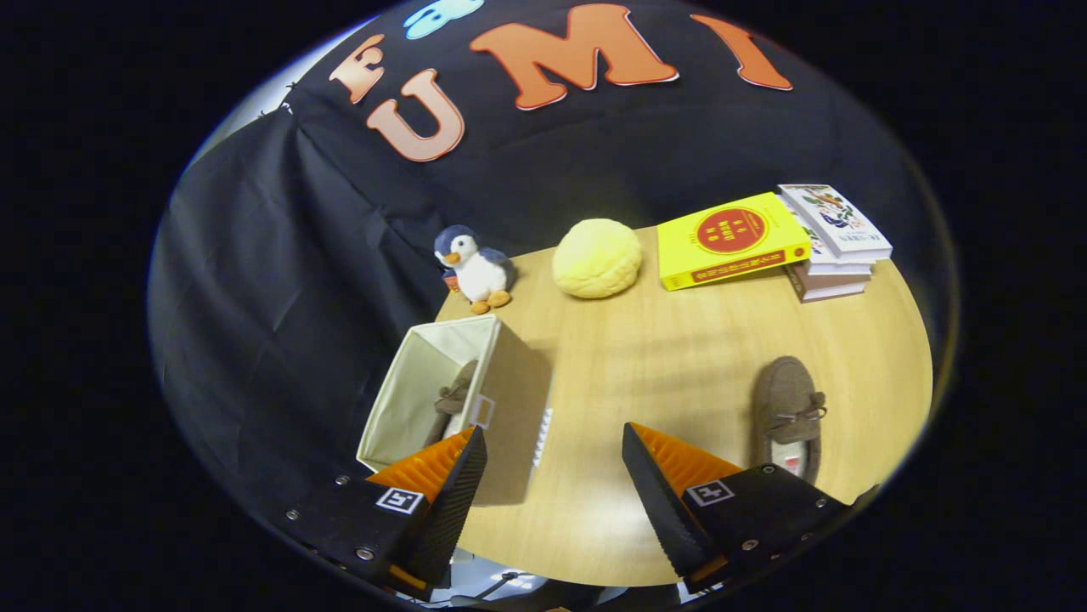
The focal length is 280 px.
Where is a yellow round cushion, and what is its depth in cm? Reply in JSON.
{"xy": [598, 253], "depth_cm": 44.7}
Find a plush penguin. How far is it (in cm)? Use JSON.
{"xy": [481, 266], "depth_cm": 59.0}
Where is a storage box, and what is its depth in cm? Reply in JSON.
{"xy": [443, 345], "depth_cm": 44.5}
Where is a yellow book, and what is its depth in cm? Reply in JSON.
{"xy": [737, 239], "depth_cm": 37.6}
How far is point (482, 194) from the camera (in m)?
0.725
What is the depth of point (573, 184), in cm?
62.9
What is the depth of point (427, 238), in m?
0.944
